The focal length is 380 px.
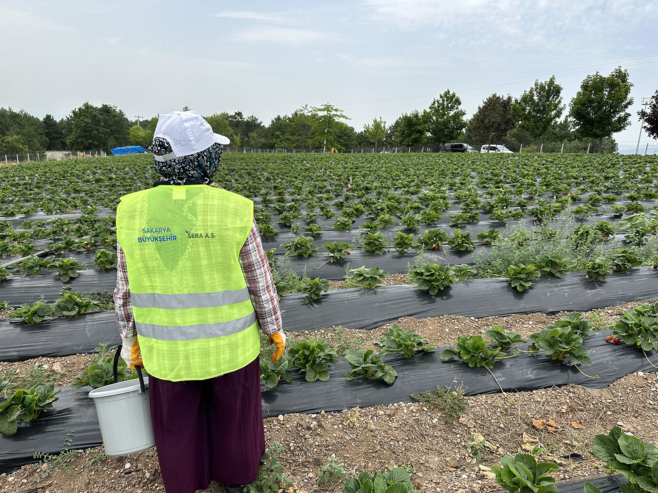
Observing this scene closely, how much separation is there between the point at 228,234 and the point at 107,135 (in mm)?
83361

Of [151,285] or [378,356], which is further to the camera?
[378,356]

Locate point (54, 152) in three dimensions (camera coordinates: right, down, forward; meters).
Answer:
(-38.91, -13.29, 53.28)

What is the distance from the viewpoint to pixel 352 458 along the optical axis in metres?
2.54

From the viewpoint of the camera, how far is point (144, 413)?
6.08 ft

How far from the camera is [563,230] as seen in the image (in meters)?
5.75

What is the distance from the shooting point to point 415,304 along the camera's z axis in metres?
4.43

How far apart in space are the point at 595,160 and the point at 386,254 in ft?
63.8

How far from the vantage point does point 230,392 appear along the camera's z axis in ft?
5.88

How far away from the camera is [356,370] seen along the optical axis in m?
3.04

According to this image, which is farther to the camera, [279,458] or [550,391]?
[550,391]

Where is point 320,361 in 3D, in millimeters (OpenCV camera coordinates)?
(-67, 946, 3098)

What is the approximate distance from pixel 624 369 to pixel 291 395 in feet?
9.34

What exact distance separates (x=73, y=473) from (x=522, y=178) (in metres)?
15.1

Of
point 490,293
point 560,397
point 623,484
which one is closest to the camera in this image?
point 623,484

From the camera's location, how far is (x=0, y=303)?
15.5ft

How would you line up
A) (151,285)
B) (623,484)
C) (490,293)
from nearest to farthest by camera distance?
(151,285)
(623,484)
(490,293)

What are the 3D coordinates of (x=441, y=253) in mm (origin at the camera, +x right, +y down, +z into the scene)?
(1828, 114, 6090)

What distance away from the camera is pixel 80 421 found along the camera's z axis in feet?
8.62

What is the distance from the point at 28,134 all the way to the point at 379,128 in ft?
203

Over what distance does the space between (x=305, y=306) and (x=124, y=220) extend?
3.03m

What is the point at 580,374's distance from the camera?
3.16 meters
